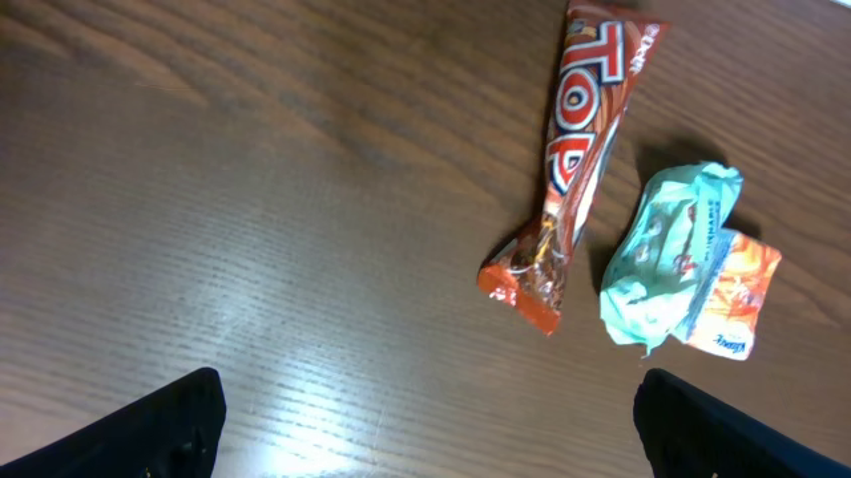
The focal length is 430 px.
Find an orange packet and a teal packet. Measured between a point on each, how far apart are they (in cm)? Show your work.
Orange packet: pixel (613, 37), depth ≈ 21.4 cm
Teal packet: pixel (657, 270), depth ≈ 24.5 cm
Difference in the image plane ≈ 12.4 cm
Depth difference = 24.5 − 21.4 = 3.1 cm
Distance = √(difference in the image plane² + depth difference²) = √(12.4² + 3.1²) = 12.8 cm
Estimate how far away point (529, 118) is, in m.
0.24
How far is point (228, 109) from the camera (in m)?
0.22
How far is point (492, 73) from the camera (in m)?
0.24
